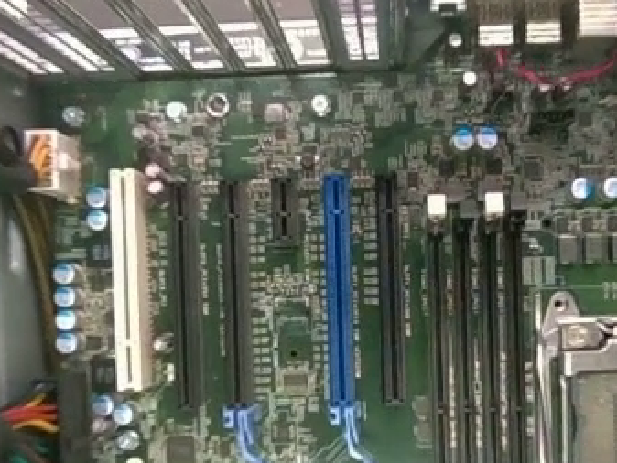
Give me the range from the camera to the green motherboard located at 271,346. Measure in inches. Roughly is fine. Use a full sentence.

The range from the camera to the green motherboard located at 271,346 is 11 in.

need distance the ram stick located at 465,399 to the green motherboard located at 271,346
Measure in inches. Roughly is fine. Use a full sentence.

A string stretched from the ram stick located at 465,399 to the green motherboard located at 271,346 would measure 3 in.

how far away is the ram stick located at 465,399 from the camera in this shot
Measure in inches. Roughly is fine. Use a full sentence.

By my estimate, the ram stick located at 465,399 is 11 in from the camera.

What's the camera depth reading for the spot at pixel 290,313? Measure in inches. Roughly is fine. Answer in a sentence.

The distance from the camera to the spot at pixel 290,313 comes out to 11 in.

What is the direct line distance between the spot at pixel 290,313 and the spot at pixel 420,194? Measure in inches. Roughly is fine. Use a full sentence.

The estimated distance from the spot at pixel 420,194 to the spot at pixel 290,313 is 3 in.

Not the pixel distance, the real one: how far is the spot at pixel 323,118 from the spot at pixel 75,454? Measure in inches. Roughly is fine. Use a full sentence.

The segment joining the spot at pixel 323,118 and the spot at pixel 75,454 has a length of 6 in.

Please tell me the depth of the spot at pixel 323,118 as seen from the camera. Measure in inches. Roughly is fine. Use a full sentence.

In this image, the depth of the spot at pixel 323,118 is roughly 12 in.

